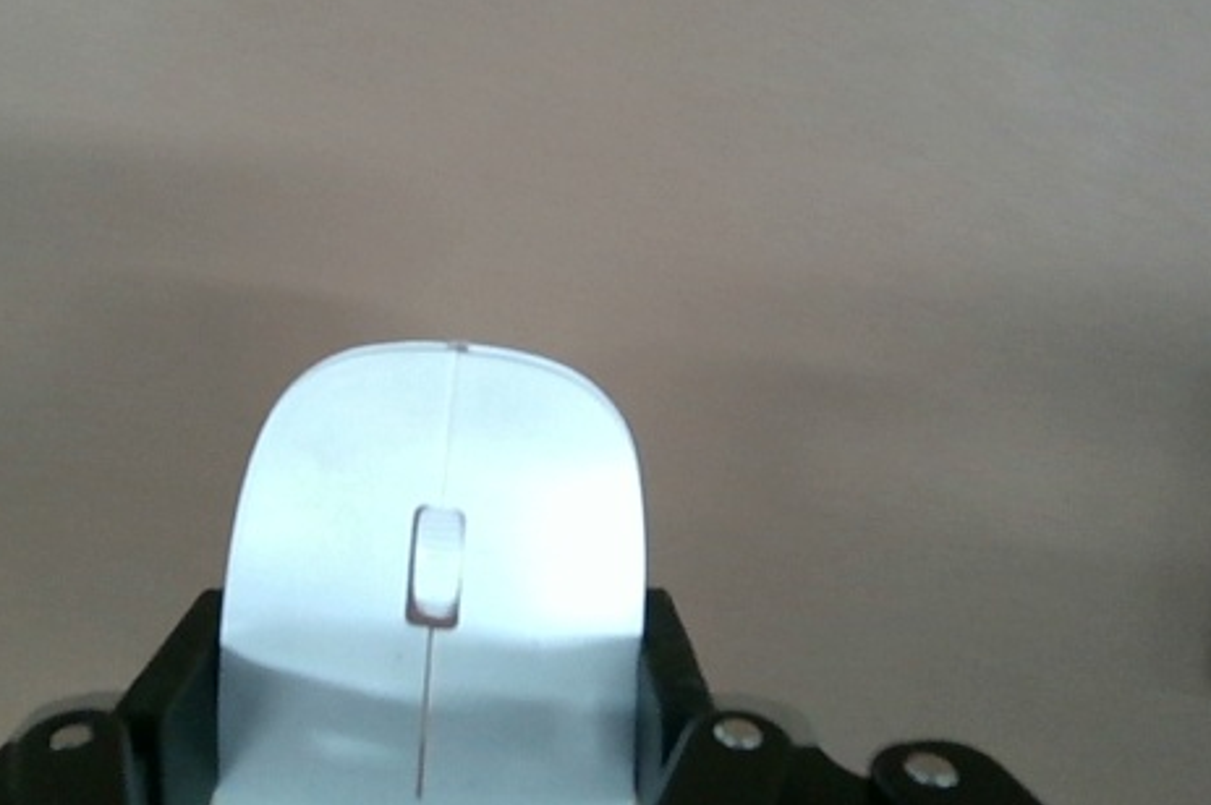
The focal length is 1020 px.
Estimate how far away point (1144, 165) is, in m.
0.226
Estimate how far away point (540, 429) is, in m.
0.136
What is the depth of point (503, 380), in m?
0.137
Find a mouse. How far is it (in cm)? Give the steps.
Position in the image: (432, 594)
Opposite edges: (223, 622), (639, 634)
Size in the image = √((639 − 223)² + (634 − 622)²) = 416 px
True size ≈ 5.5 cm
Depth = focal length × true size / size in the image = 1020 × 5.5 / 416 = 13.5 cm
